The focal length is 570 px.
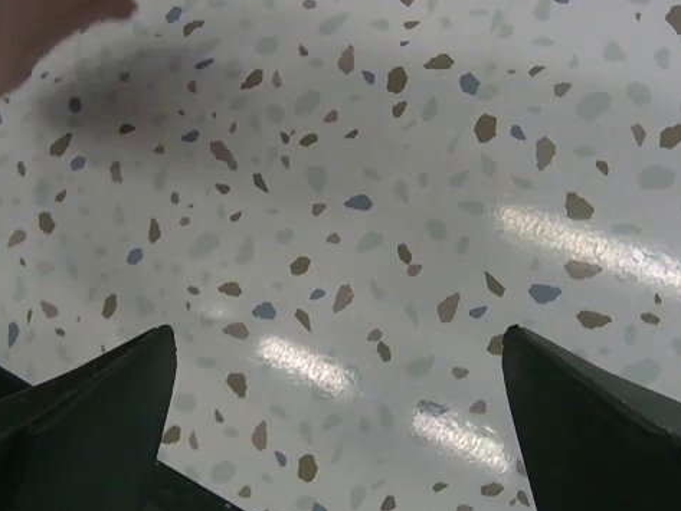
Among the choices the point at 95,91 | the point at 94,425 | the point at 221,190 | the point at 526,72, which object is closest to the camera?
the point at 94,425

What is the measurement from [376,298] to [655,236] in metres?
0.17

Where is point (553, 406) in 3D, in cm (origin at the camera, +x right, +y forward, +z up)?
(4.3, 11.3, -3.1)

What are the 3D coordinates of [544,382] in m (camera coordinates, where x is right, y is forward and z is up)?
(0.043, 0.119, -0.027)

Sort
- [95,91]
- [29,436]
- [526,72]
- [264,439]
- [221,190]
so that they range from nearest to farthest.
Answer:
[29,436]
[526,72]
[264,439]
[221,190]
[95,91]

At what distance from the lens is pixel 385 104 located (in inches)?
15.58

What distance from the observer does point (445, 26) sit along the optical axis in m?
0.39

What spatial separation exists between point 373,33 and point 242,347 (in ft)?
0.80

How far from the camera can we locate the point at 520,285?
35.6cm

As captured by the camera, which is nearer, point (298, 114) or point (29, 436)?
point (29, 436)

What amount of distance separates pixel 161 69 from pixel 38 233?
0.575 ft

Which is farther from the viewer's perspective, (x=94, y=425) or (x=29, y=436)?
(x=94, y=425)

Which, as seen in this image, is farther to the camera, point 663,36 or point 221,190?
point 221,190

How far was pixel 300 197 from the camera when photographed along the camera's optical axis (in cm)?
40.8

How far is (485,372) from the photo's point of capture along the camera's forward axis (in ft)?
1.17

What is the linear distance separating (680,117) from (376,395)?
0.834 ft

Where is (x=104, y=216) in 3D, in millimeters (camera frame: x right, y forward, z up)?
(-192, 461, 31)

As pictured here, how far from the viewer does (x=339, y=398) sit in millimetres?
385

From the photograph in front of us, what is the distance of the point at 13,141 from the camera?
0.50 meters

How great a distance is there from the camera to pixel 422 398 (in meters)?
0.37

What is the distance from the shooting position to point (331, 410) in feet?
1.26

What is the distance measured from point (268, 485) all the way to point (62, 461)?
0.33 metres

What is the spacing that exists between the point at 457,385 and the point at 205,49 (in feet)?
1.03
